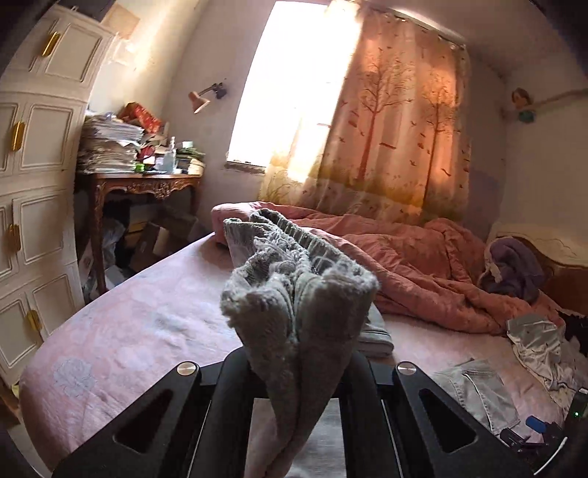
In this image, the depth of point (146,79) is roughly 100.6 centimeters.
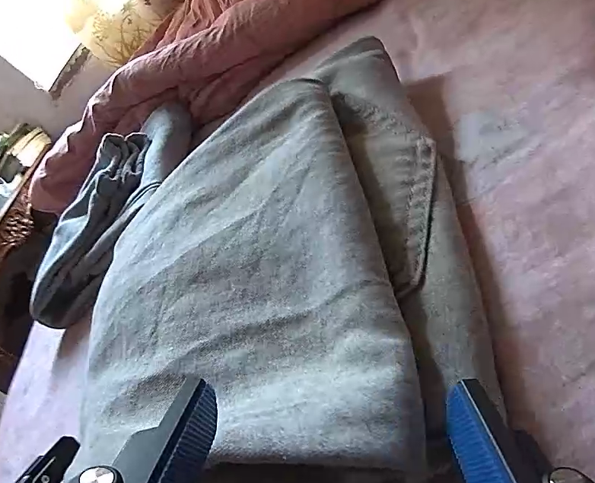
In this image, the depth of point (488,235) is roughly 16.6 centimeters.
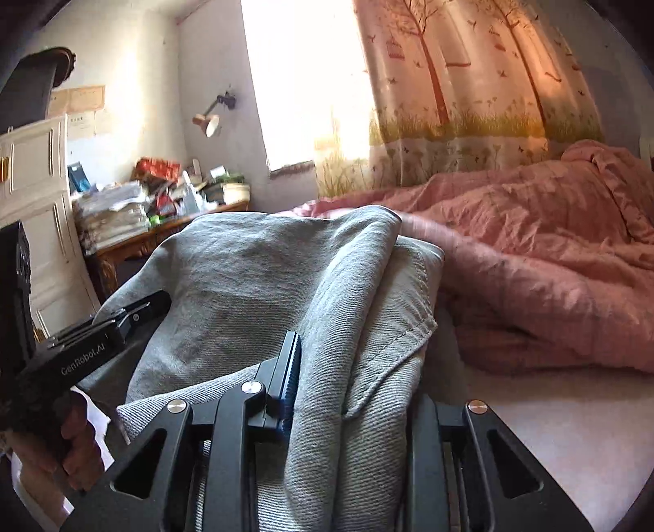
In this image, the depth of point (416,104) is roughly 82.9 centimeters.
